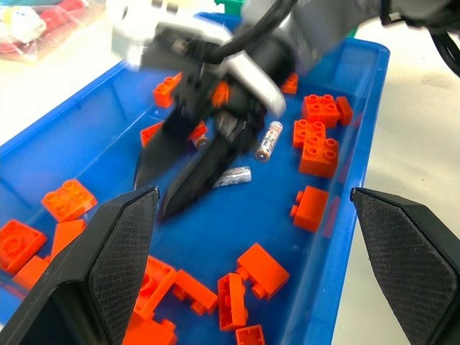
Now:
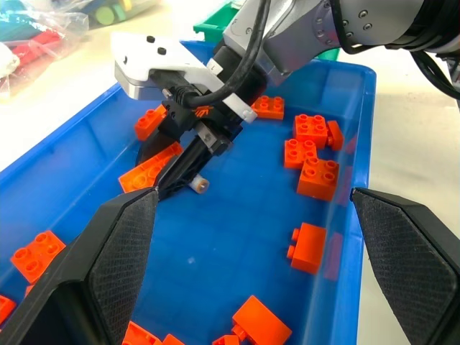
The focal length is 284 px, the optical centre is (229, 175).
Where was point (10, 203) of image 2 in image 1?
[43, 150]
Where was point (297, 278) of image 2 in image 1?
[298, 234]
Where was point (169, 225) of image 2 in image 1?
hidden
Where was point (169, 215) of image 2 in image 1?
hidden
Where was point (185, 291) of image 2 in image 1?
[196, 238]
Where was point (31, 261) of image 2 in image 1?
[60, 204]
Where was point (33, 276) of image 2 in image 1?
[61, 216]
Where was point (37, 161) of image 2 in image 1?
[67, 115]
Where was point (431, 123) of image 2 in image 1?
[442, 105]
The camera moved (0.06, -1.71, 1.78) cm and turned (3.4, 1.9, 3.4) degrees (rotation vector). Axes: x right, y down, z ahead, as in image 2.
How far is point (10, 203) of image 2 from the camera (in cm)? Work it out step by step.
In image 1: (43, 150)
Lens distortion: small
Corrected for the turn = (43, 150) rotated by (-3.4, -1.9, -3.4) degrees = (29, 178)
Shift in y = 178 - 203 = -25 px
Pixels from centre = 178 - 175 = 3 px
Depth = (focal length * move down - pixels from centre * move ahead) / shift = (284 * (-1.71) - 3 * 1.78) / (-25) = (-485.64 - 5.34) / (-25) = -490.98 / (-25) = 19.6 cm
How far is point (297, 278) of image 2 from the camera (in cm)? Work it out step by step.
In image 1: (298, 234)
Lens distortion: small
Corrected for the turn = (298, 234) rotated by (-3.4, -1.9, -3.4) degrees = (293, 247)
Shift in y = 247 - 278 = -31 px
Pixels from centre = 247 - 175 = 72 px
Depth = (focal length * move down - pixels from centre * move ahead) / shift = (284 * (-1.71) - 72 * 1.78) / (-31) = (-485.64 - 128.16) / (-31) = -613.8 / (-31) = 19.8 cm
